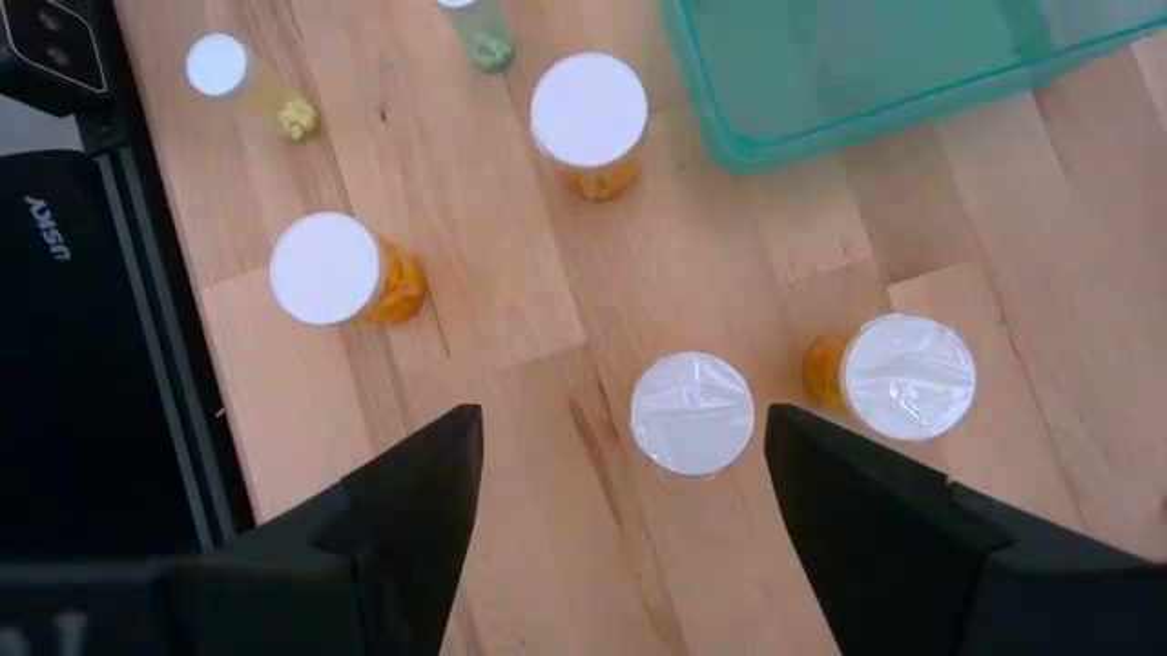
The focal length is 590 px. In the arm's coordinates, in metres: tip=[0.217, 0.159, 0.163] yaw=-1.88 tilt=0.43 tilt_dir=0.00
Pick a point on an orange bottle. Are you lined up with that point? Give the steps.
Orange bottle: at (894, 376)
Where the gripper would land: (653, 395)
Error right in the picture: about 0.084 m
Error up in the picture: about 0.007 m
Picture right, in the arm's axes = (cos(yaw), sin(yaw)) = (cos(-1.88), sin(-1.88)) = (-0.304, -0.953)
Picture up, in the arm's axes = (-sin(yaw), cos(yaw)) = (0.953, -0.304)
Move = error right * picture right + error up * picture up = 0.084 * (-0.304, -0.953) + 0.007 * (0.953, -0.304) = (-0.019, -0.082) m
Target = tip + move = (0.217, 0.159) + (-0.019, -0.082) = (0.198, 0.077) m
Distance to move = sqrt((-0.019)^2 + (-0.082)^2) = 0.084 m
Lined up (within 0.02 m)? 0.084 >= 0.02, so no
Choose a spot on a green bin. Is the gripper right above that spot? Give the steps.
Green bin: at (857, 64)
Where the gripper would land: (653, 395)
Error right in the picture: about 0.097 m
Error up in the picture: about 0.154 m
Picture right, in the arm's axes = (cos(yaw), sin(yaw)) = (cos(-1.88), sin(-1.88)) = (-0.304, -0.953)
Picture up, in the arm's axes = (-sin(yaw), cos(yaw)) = (0.953, -0.304)
Move = error right * picture right + error up * picture up = 0.097 * (-0.304, -0.953) + 0.154 * (0.953, -0.304) = (0.117, -0.139) m
Target = tip + move = (0.217, 0.159) + (0.117, -0.139) = (0.334, 0.020) m
Distance to move = sqrt(0.117^2 + (-0.139)^2) = 0.182 m
Lined up (within 0.02 m)? 0.182 >= 0.02, so no
